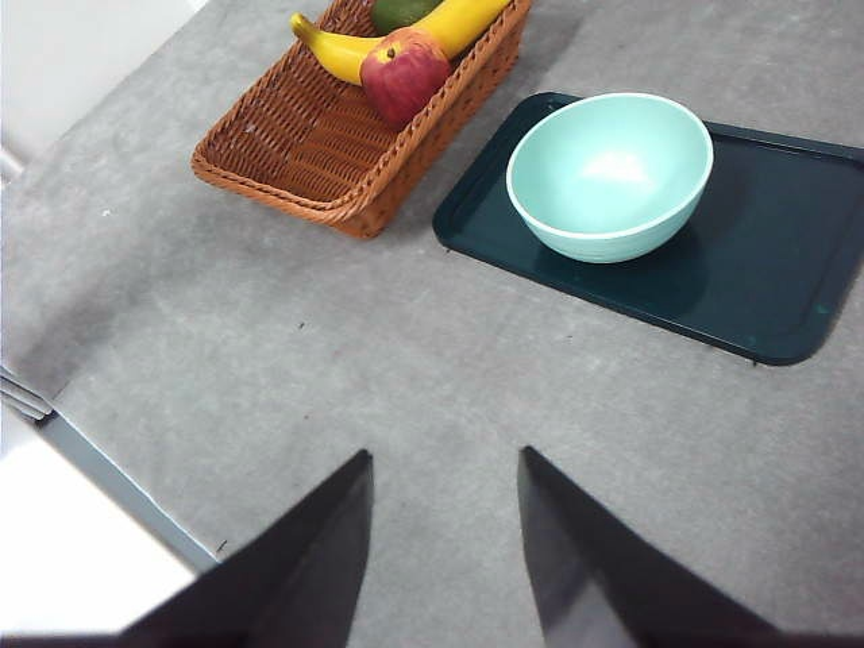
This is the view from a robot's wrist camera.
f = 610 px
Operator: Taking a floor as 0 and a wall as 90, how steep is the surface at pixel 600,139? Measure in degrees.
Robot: 61°
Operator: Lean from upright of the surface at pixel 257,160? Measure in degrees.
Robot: 28°
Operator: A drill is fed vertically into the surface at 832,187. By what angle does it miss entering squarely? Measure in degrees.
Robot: 1°
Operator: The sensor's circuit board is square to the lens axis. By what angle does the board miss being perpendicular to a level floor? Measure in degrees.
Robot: 53°
